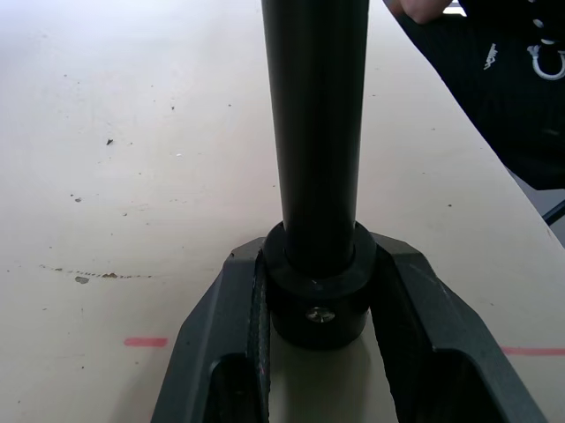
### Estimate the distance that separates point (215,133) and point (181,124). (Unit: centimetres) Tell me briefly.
1.9 cm or so.

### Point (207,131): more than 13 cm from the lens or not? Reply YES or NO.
YES

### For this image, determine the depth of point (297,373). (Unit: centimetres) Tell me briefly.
8.9 cm, roughly.

